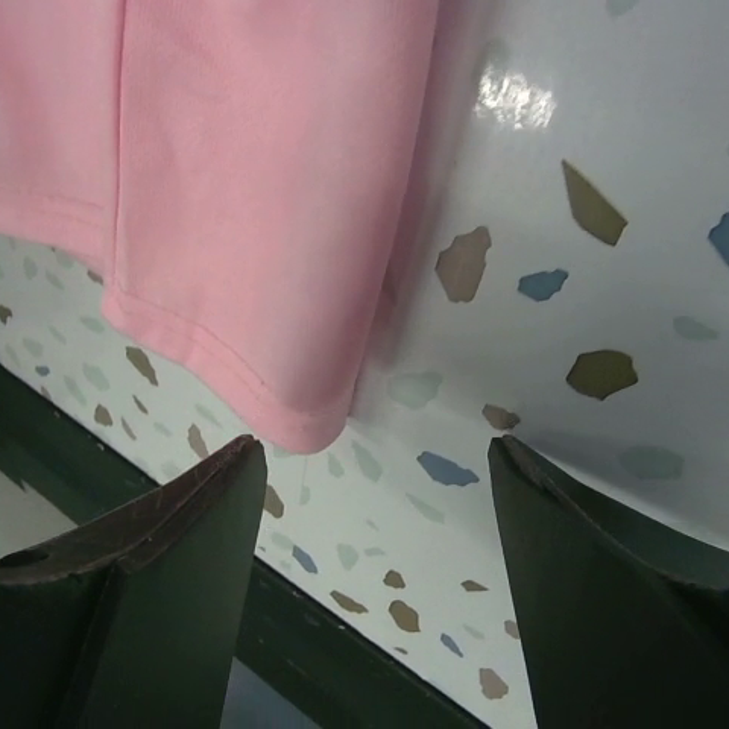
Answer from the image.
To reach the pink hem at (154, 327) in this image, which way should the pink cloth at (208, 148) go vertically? Down
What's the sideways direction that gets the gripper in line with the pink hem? Left
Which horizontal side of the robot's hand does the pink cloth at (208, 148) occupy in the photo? Left
